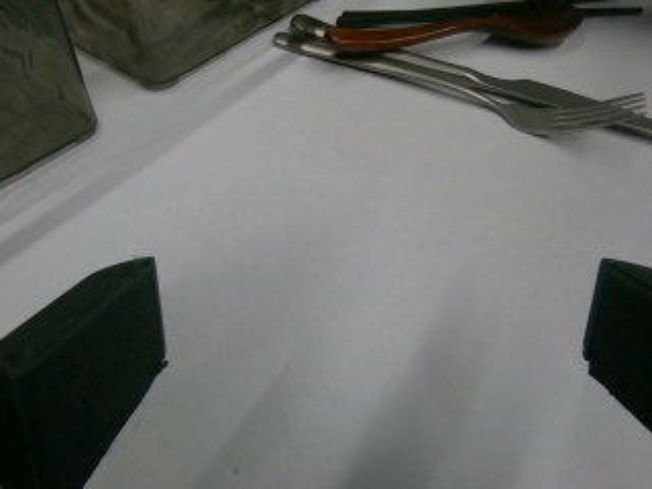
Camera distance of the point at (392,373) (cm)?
about 14.3 centimeters
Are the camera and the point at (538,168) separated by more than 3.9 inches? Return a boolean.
true
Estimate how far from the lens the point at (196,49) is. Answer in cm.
about 22.0 centimeters
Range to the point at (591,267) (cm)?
about 17.7 centimeters
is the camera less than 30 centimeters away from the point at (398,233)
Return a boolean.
true
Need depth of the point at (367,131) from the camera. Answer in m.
about 0.214 meters
